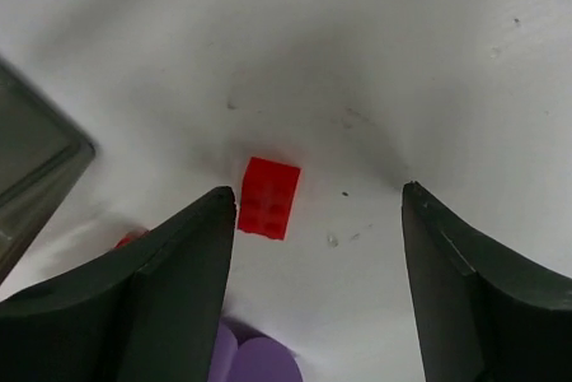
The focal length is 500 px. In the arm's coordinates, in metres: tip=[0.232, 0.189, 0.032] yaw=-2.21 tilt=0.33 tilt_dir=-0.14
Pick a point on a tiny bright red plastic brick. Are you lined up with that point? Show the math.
Tiny bright red plastic brick: pixel (270, 182)
Where the gripper would land: (323, 176)
Gap right in the image ≈ -0.016 m
Gap up in the image ≈ -0.001 m
Image right, in the arm's axes = (cos(yaw), sin(yaw)) = (cos(-2.21), sin(-2.21)) = (-0.597, -0.803)
Image up, in the arm's axes = (-sin(yaw), cos(yaw)) = (0.803, -0.597)
Move = gap right · image right + gap up · image up = -0.016 · (-0.597, -0.803) + (-0.001) · (0.803, -0.597) = (0.009, 0.013) m
Target = tip + move = (0.232, 0.189) + (0.009, 0.013) = (0.241, 0.202) m
Length of the move = √(0.009² + 0.013²) = 0.016 m
Lined up (within 0.02 m)? 0.016 < 0.02, so yes
